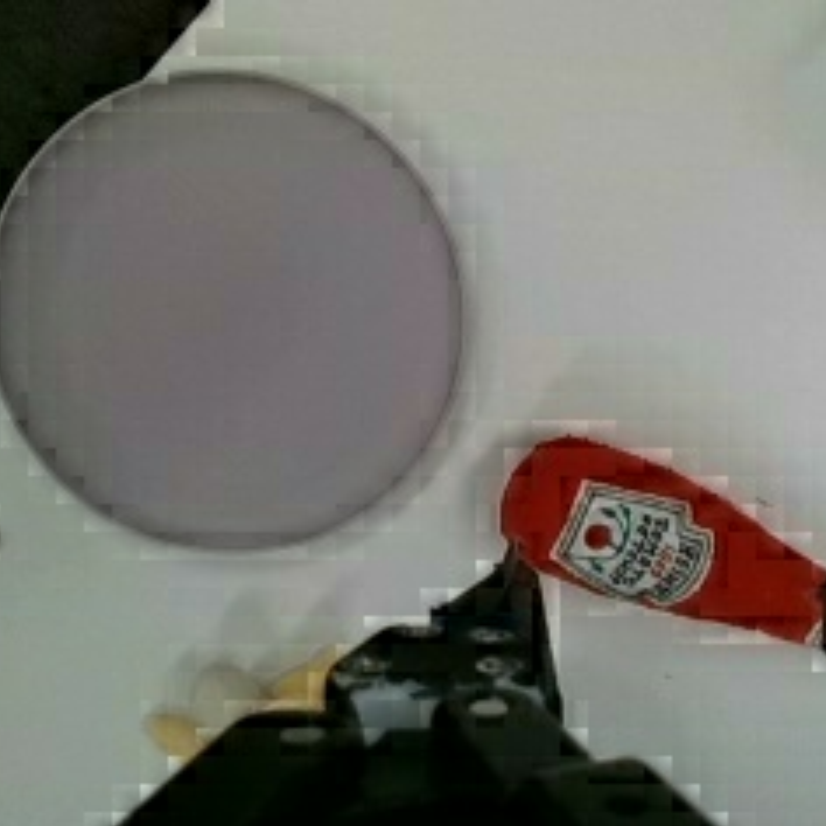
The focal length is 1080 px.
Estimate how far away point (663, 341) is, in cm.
58.3
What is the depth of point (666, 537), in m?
0.545
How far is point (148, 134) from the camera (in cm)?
53.7
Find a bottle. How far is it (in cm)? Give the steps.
Location: (666, 561)
Opposite edges: (647, 602), (688, 480)
Apparent size = sqrt((688 - 647)^2 + (602 - 480)^2) = 129 px
True size: about 6.6 cm
Distance from the camera = focal length * true size / apparent size = 1080 * 6.6 / 129 = 55.3 cm
